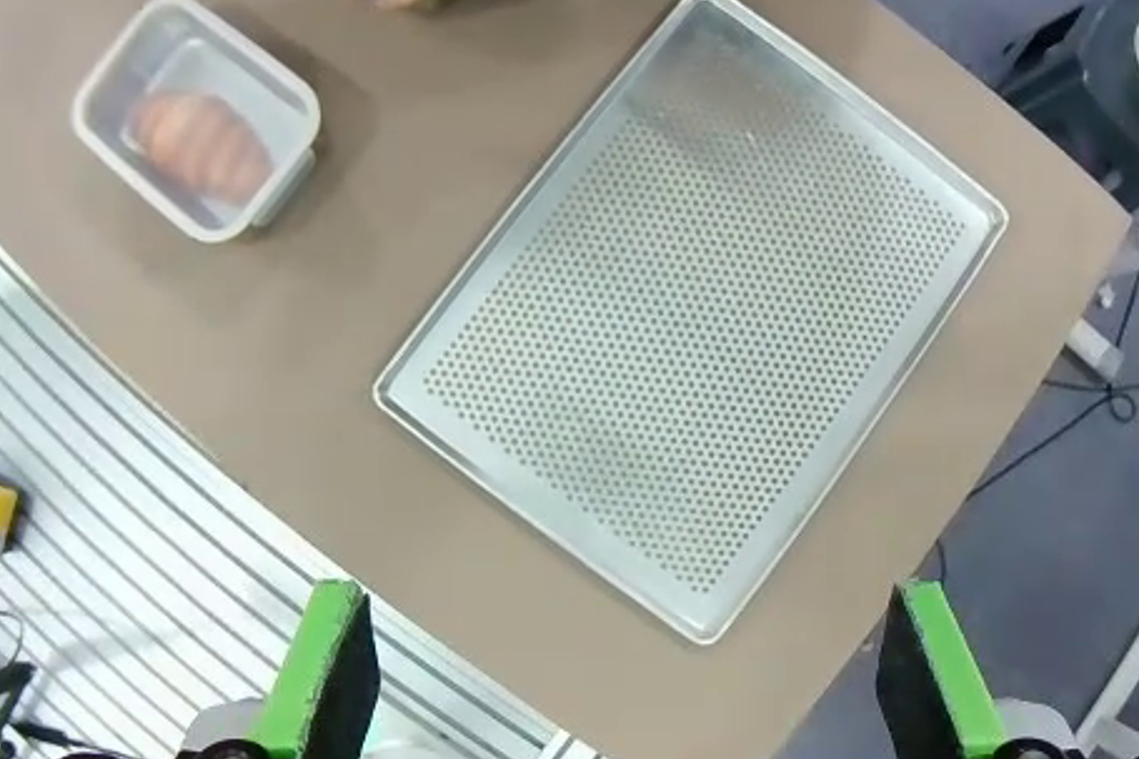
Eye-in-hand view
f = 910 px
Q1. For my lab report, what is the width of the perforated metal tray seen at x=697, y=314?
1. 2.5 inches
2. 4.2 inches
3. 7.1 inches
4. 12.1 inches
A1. 4.

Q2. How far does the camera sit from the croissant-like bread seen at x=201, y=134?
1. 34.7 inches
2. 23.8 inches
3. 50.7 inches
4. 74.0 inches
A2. 2.

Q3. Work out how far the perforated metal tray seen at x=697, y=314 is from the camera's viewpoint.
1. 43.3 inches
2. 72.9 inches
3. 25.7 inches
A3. 3.

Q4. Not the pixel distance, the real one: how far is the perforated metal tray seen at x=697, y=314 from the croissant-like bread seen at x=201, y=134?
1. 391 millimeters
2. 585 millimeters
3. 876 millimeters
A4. 1.

